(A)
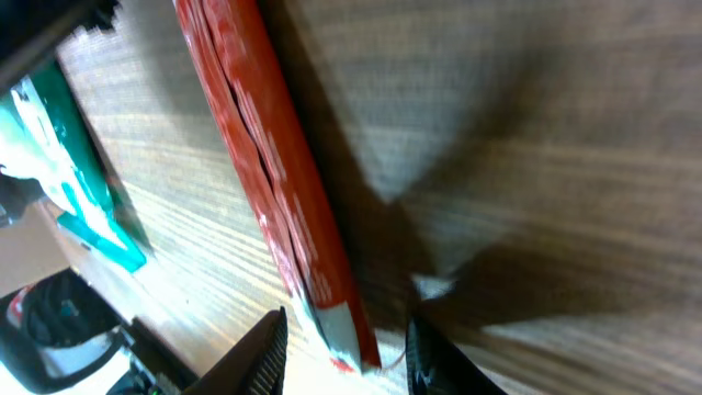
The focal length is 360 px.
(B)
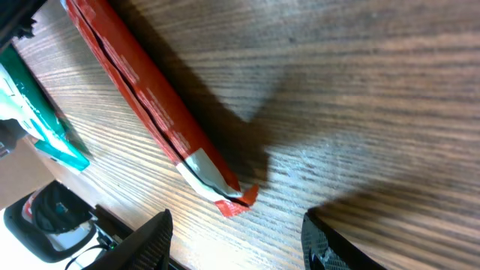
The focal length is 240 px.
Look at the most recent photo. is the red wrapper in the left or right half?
left
